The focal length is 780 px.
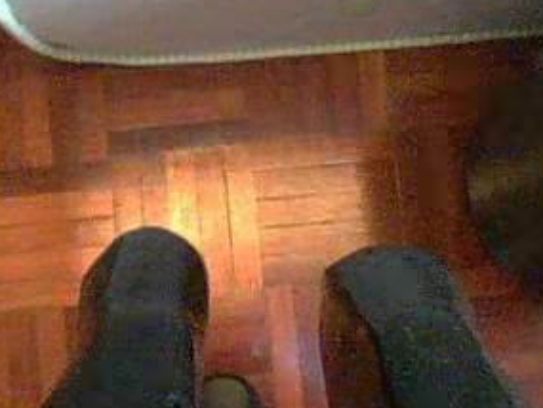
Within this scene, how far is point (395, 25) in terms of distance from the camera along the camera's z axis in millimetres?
639

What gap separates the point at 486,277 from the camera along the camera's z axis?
26.36 inches

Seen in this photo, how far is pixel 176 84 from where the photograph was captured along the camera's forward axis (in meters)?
0.664

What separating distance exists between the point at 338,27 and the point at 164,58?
0.147m

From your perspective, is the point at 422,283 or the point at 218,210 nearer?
the point at 422,283

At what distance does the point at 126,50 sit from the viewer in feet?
2.044

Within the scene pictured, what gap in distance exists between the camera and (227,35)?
0.614 meters

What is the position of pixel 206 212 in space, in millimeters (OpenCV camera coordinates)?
(-56, 8, 659)

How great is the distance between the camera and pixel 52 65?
65.8cm

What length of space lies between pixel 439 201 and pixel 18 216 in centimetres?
36.1

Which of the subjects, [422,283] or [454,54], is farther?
[454,54]

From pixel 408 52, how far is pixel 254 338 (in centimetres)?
28.0

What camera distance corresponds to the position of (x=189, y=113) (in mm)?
662

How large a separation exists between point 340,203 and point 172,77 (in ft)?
0.592

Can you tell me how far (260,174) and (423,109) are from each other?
15.1 centimetres

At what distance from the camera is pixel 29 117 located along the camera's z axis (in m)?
0.653

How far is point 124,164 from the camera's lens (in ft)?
2.151

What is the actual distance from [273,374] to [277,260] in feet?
0.319

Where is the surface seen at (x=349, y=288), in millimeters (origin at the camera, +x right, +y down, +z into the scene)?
(9, 10, 87)

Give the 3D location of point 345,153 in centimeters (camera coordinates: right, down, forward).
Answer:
(6.3, -4.3, 67.1)

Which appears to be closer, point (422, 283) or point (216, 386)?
point (422, 283)
